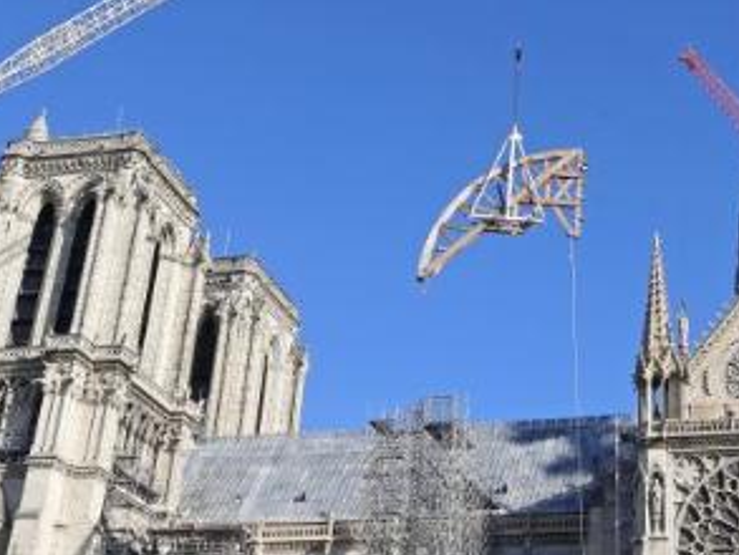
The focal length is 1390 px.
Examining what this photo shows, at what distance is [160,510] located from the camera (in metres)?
66.4

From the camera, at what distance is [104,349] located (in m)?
63.0

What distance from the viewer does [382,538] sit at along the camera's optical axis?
2116 inches

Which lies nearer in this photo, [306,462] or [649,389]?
[649,389]

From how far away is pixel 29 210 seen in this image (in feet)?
227

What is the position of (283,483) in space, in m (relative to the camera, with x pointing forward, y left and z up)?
(67.32, 3.90, -9.69)

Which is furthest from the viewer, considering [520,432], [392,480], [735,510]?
[520,432]

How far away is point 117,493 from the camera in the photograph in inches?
2501

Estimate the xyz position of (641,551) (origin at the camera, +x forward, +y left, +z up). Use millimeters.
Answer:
(45767, -9058, -9134)

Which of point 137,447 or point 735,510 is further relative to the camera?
point 137,447

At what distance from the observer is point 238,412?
7848cm

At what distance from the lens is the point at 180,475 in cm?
6921

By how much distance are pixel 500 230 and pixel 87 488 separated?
74.2ft

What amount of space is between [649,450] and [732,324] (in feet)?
20.0

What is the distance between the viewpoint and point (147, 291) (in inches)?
2735

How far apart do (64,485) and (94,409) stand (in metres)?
3.68

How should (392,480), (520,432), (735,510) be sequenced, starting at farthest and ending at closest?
(520,432)
(392,480)
(735,510)

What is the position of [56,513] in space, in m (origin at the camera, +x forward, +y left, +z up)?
(59.46, 12.51, -9.57)

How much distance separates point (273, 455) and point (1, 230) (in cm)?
1663

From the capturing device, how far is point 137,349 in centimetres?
6709

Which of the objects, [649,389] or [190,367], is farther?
[190,367]

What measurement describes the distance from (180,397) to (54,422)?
10141 mm

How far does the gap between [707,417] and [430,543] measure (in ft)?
37.3
